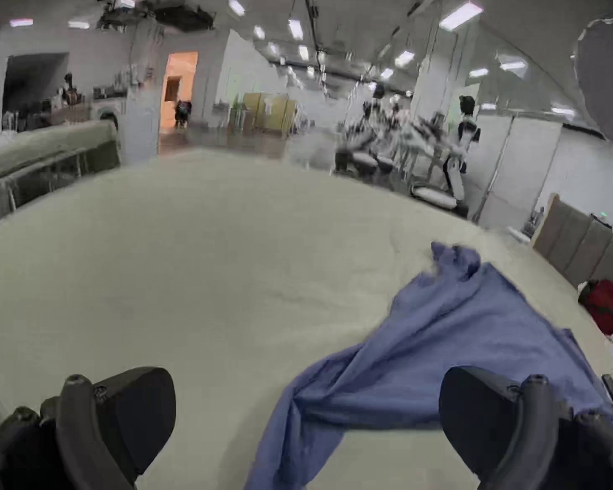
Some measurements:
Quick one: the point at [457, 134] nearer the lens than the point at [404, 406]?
No.
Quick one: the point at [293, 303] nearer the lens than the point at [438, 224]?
Yes.
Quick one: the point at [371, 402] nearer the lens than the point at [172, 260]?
Yes.
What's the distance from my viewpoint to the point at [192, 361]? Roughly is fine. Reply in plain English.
The distance from the camera to the point at [192, 361] is 19 centimeters.
